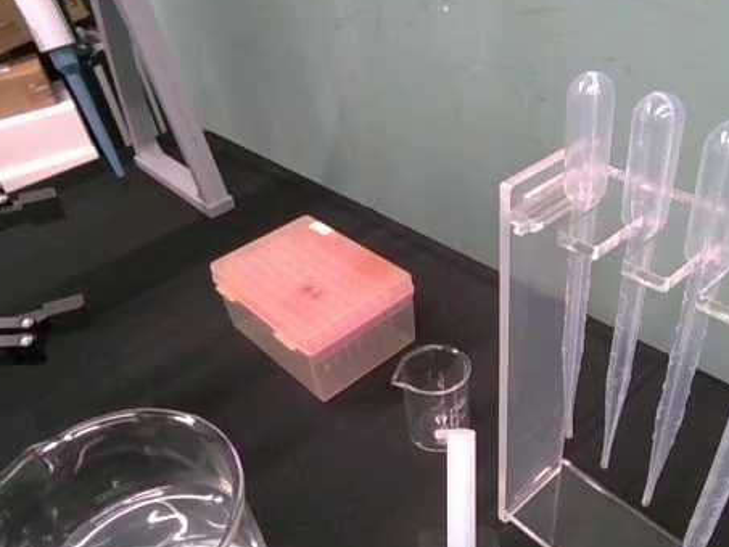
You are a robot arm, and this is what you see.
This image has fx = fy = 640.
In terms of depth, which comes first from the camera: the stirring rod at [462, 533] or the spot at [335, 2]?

The stirring rod at [462, 533], I think.

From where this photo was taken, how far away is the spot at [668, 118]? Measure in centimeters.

That's 15.9 cm.

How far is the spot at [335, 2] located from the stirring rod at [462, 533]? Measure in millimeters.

I'd say 888 mm.

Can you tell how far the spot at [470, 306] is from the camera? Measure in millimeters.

That's 449 mm.

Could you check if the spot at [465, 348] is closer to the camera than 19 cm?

No

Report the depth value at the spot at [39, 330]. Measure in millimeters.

Its depth is about 315 mm.

